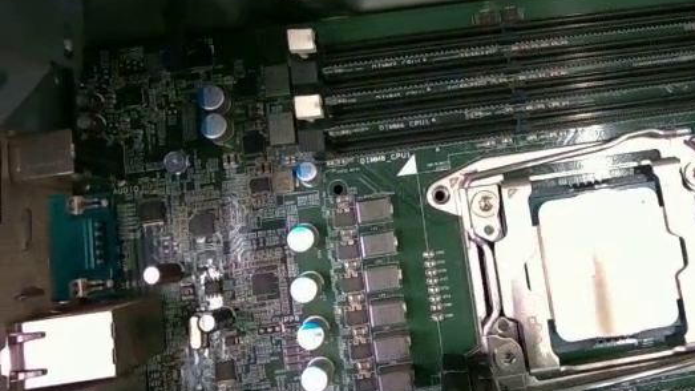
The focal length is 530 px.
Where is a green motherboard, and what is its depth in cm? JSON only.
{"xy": [207, 198], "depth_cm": 16.5}
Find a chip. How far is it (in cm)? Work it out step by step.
Position in the image: (394, 378)
Endpoints: (378, 384), (412, 379)
Span in the image = sqrt((412 - 378)^2 + (384 - 379)^2) = 34 px
True span: about 1.0 cm
Distance from the camera = focal length * true span / span in the image = 530 * 1.0 / 34 = 15.6 cm
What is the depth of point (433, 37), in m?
0.172
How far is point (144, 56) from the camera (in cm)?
17.1
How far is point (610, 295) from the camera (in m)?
0.159
